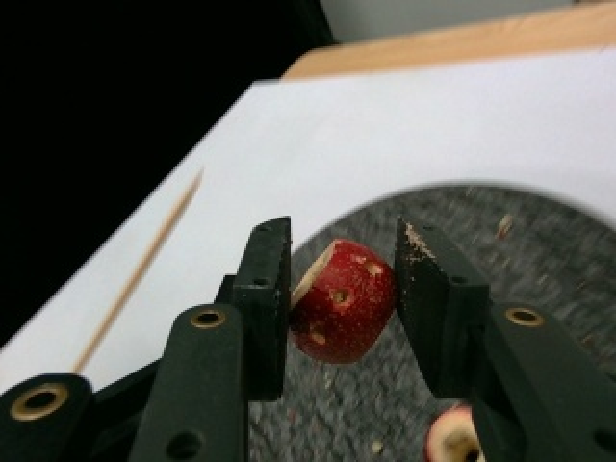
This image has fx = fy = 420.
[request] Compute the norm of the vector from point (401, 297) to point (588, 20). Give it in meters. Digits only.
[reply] 0.34
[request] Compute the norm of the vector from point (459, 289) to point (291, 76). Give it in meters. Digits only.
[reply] 0.54
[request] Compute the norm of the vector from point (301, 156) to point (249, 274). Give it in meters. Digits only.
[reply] 0.32
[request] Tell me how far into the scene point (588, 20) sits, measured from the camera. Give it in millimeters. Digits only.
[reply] 318
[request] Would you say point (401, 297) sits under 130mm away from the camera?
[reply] Yes
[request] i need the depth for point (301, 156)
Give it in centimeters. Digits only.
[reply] 39
